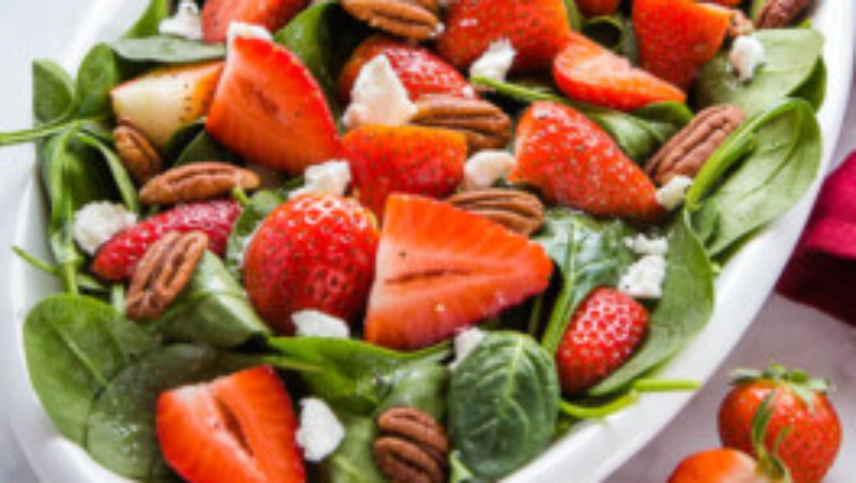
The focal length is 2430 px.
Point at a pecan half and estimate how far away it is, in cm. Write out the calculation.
Location: (196, 183)
Endpoints: (141, 192), (257, 176)
Apparent size = √((257 - 141)² + (192 - 176)²) = 117 px
Actual size ≈ 2.8 cm
Distance = focal length · actual size / apparent size = 2430 · 2.8 / 117 = 58.2 cm
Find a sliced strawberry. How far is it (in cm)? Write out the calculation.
Location: (445, 273)
Endpoints: (371, 293), (546, 251)
Apparent size = √((546 - 371)² + (293 - 251)²) = 180 px
Actual size ≈ 4.0 cm
Distance = focal length · actual size / apparent size = 2430 · 4.0 / 180 = 54.0 cm
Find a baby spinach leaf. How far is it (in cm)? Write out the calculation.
Location: (672, 309)
Endpoints: (614, 393), (701, 244)
Apparent size = √((701 - 614)² + (393 - 244)²) = 173 px
Actual size ≈ 3.9 cm
Distance = focal length · actual size / apparent size = 2430 · 3.9 / 173 = 54.8 cm
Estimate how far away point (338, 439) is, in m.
0.519
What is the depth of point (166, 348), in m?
0.533
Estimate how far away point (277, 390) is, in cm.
52.5
